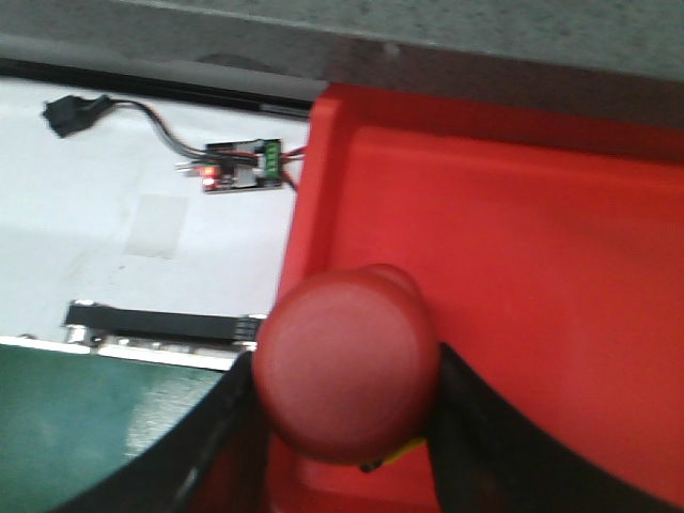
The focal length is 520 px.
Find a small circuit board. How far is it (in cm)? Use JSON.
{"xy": [250, 166], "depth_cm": 33.2}
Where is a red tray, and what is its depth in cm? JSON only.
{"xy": [535, 223], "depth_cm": 31.8}
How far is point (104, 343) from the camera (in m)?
0.231
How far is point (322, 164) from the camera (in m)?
0.302
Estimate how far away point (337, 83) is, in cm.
31.1
